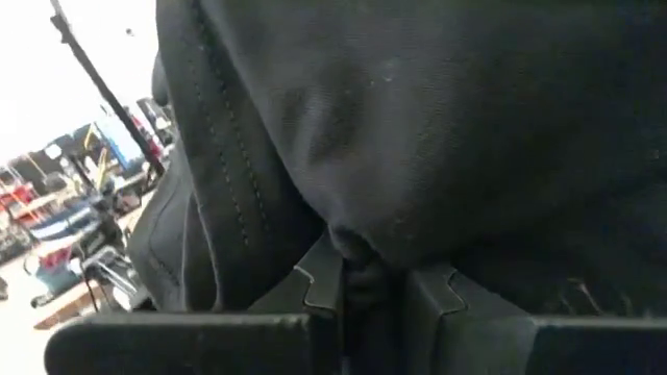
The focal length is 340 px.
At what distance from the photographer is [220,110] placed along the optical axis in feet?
0.296

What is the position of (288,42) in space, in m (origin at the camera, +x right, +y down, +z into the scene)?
(-0.012, -0.037, 0.083)

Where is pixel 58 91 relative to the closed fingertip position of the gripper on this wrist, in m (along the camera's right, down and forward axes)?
(-2.001, -0.737, 2.291)

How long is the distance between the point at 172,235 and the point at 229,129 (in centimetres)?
4.8

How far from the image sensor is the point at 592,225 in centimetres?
8.2

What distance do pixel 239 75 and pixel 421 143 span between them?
5.2 cm

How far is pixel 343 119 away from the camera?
81mm

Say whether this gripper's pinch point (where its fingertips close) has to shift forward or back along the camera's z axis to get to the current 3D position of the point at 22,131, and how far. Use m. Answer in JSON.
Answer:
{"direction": "forward", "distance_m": 2.229}

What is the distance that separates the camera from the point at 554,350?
35 millimetres

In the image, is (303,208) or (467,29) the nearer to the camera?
(467,29)

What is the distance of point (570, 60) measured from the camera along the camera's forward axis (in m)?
0.073

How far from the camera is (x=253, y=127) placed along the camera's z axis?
92mm

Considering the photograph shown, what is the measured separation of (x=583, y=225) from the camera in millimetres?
82

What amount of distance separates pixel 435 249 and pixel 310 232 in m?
0.034

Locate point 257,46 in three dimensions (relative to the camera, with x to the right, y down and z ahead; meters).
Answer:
(-0.020, -0.037, 0.085)

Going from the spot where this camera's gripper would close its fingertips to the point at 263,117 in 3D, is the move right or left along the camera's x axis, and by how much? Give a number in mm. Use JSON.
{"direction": "left", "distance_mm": 29}

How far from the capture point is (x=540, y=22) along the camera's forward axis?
72 millimetres

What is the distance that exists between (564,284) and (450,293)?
0.041m

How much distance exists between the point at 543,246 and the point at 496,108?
3.7cm

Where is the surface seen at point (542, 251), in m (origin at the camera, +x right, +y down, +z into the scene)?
(0.051, 0.015, 0.083)

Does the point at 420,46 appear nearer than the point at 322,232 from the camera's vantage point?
Yes

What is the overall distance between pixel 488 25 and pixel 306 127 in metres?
0.046

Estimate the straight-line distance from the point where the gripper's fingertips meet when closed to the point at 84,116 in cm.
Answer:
309.0

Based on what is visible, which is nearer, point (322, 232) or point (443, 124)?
point (443, 124)

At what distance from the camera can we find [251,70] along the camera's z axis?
0.286 ft
